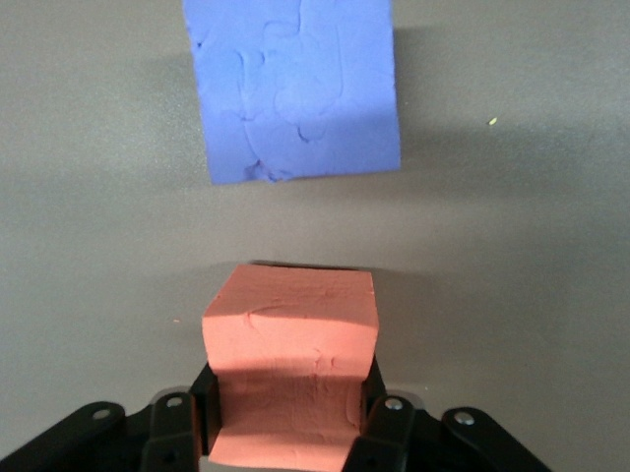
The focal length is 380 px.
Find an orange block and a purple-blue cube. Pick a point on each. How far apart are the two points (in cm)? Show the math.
Orange block: pixel (290, 316), depth: about 12.6 cm
Purple-blue cube: pixel (294, 88), depth: about 11.5 cm
Gap in the image plane: about 7.1 cm
Depth gap = 12.6 - 11.5 = 1.1 cm
Total distance = sqrt(gap in the image plane^2 + depth gap^2) = sqrt(7.1^2 + 1.1^2) = 7.2 cm
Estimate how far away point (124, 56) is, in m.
0.174
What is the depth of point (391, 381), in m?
0.202
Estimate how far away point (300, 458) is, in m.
0.135
